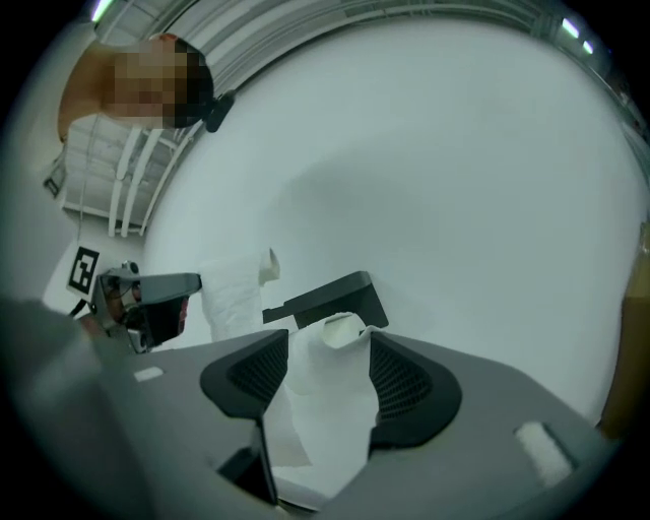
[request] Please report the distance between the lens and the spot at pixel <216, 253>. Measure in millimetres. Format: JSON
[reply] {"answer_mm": 437}
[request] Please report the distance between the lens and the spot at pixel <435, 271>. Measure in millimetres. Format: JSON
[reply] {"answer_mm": 221}
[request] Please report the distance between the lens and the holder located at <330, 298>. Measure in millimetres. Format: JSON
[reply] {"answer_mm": 186}
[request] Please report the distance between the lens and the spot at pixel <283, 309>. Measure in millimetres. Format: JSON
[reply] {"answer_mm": 207}
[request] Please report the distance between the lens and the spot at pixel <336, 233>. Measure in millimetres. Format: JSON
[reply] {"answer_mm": 293}
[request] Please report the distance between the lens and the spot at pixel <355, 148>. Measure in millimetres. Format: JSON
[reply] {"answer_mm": 302}
